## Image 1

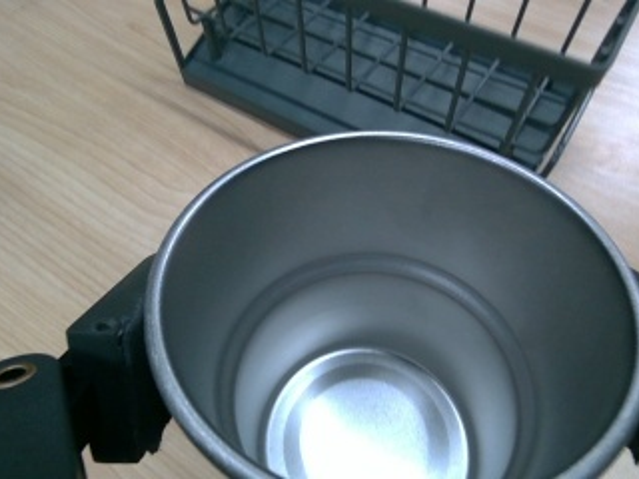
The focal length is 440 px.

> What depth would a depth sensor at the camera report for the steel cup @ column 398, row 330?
about 113 mm
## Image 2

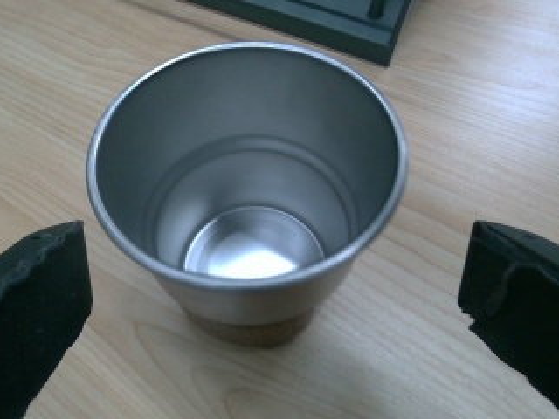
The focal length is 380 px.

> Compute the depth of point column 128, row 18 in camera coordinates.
about 263 mm
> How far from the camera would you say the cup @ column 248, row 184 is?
about 149 mm
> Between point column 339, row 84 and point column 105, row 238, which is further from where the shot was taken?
point column 105, row 238
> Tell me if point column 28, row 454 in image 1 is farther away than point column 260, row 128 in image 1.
no
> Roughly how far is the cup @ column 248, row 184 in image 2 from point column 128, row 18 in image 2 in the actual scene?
about 197 mm
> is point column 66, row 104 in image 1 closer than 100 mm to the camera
no
